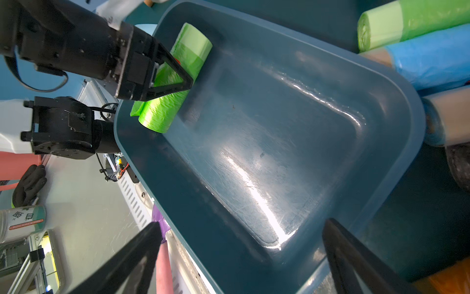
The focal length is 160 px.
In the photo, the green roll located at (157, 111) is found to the left of the gripper.
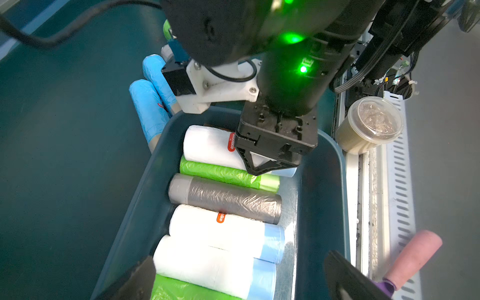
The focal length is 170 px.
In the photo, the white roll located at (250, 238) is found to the right of the gripper.
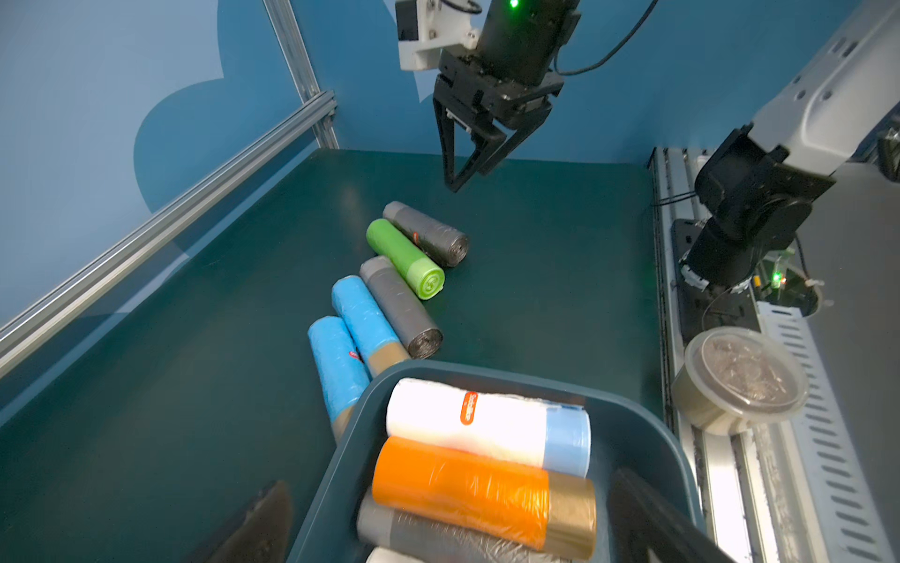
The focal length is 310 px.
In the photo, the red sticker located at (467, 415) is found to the right of the gripper.
